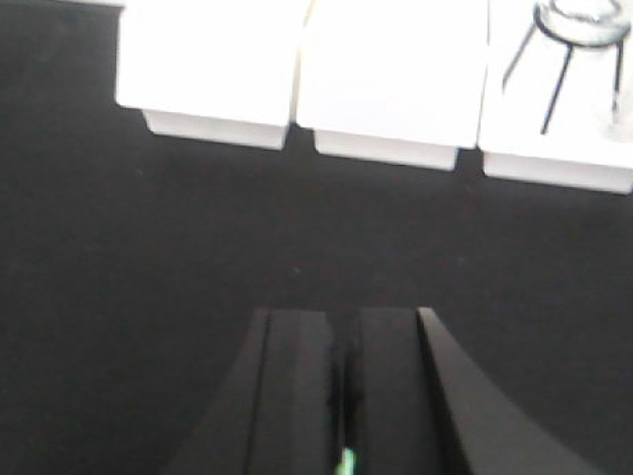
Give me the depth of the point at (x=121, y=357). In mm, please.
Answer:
Around 511mm.
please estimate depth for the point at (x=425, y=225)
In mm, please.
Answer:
589mm from the camera.
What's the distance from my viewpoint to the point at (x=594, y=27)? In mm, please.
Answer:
Looks like 537mm.
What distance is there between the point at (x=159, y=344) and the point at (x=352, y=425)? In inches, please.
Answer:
Straight line: 17.4in.
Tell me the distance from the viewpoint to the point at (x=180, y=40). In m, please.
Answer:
About 0.606m.
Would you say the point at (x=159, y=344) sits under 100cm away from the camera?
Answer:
yep
